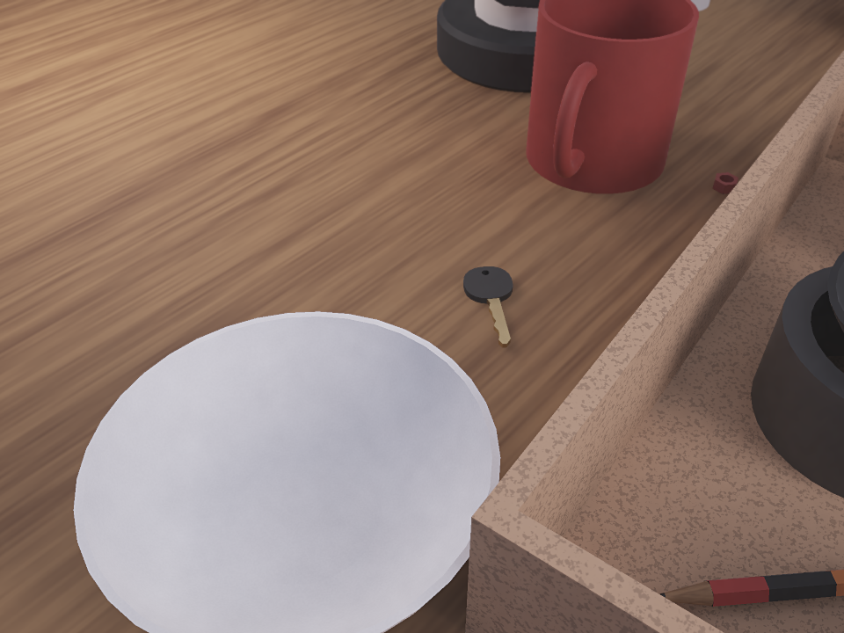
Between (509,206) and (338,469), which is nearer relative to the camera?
(338,469)

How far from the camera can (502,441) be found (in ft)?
1.144

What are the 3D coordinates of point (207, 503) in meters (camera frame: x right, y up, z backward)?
(-0.087, -0.075, -0.322)

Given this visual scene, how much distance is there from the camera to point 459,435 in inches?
12.50

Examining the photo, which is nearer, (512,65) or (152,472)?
(152,472)

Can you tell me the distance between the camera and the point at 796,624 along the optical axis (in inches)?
11.18

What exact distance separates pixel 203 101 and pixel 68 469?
32.3 cm

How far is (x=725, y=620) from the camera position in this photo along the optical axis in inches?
11.23

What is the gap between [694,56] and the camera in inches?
24.34

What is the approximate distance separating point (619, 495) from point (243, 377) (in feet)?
0.544

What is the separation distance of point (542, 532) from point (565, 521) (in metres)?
0.075

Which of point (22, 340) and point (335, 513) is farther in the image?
point (22, 340)

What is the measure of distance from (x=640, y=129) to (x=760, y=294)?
117 mm

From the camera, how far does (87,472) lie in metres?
0.287

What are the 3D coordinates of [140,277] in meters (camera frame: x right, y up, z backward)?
(-0.153, 0.021, -0.433)

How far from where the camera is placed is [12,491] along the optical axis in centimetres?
33.3

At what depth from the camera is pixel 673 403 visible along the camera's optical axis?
0.359 meters
